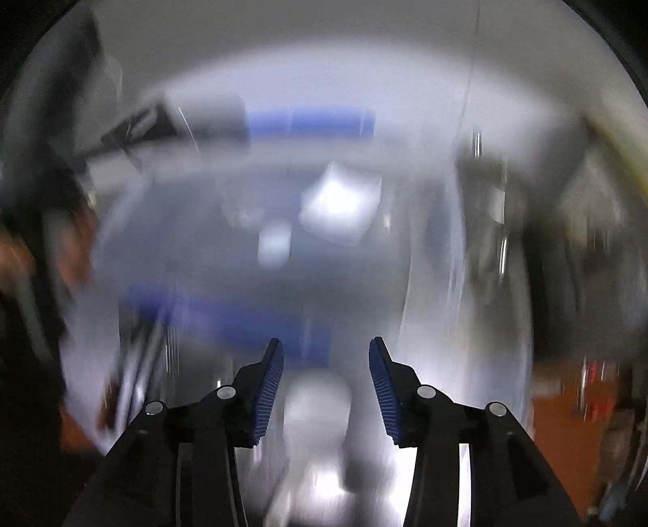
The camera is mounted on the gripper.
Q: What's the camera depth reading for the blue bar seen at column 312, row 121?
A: Roughly 0.314 metres.
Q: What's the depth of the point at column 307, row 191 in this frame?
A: Depth: 0.347 metres.
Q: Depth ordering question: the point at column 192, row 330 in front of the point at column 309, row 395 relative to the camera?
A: no
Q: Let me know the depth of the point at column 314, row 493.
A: Depth: 0.206 metres.
